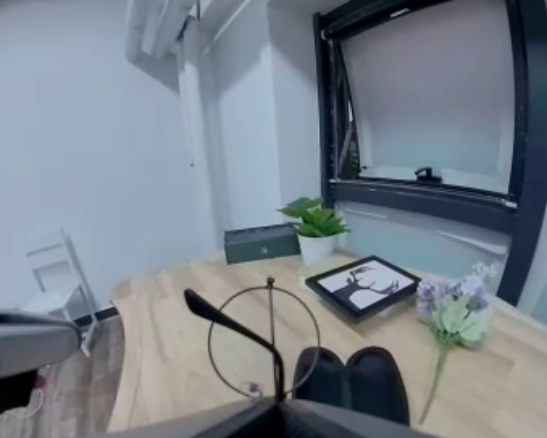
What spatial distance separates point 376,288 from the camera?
435mm

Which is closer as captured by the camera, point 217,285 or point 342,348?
point 342,348

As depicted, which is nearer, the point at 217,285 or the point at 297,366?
the point at 297,366

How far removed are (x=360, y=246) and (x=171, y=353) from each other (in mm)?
1081

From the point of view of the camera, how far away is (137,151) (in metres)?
1.776

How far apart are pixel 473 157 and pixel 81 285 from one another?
2.490 m

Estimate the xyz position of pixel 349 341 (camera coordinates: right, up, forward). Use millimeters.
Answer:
(130, -204, 364)

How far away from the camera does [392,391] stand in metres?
0.216

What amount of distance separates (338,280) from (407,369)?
22.3cm

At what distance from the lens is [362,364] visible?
0.286m

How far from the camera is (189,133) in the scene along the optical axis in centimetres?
158.0

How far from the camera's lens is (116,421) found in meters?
0.231

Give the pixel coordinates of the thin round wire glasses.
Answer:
(257, 333)

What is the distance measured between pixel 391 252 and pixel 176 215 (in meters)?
1.624

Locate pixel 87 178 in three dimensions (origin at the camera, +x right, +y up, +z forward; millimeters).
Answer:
(-1349, 360, 1614)

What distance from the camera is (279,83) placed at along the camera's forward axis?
1101mm

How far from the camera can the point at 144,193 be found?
183.0 centimetres

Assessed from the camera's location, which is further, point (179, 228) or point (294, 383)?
point (179, 228)
